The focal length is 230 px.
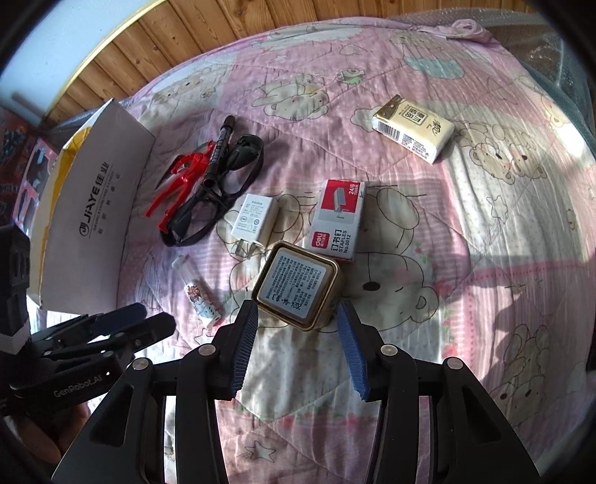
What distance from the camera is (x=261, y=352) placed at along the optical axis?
0.181 meters

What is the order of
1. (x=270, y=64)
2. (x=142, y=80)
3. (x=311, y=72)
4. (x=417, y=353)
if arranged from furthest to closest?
(x=142, y=80), (x=270, y=64), (x=311, y=72), (x=417, y=353)

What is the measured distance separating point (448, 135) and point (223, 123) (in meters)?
0.265

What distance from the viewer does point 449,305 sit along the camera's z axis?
15.4 centimetres

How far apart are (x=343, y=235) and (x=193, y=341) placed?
17.5 cm

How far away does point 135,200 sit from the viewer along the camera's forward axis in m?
0.286

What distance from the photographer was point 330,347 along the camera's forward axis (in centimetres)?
16.9

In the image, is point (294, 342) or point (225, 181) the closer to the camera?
point (294, 342)

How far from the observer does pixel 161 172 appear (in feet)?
0.933

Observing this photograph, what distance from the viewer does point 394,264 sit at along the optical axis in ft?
0.575

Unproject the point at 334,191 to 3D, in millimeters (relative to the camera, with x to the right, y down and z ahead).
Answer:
(33, -46, 189)

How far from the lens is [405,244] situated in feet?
0.583

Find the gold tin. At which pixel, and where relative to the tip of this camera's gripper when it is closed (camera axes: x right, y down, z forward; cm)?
(298, 289), offset (0.1, -1.0, 1.2)

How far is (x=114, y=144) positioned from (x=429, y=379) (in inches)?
16.06

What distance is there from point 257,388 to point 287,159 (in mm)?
225

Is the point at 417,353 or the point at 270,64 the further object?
the point at 270,64

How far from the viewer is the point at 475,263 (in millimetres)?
156

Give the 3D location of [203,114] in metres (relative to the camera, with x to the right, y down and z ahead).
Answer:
(-0.144, -0.210, 0.299)
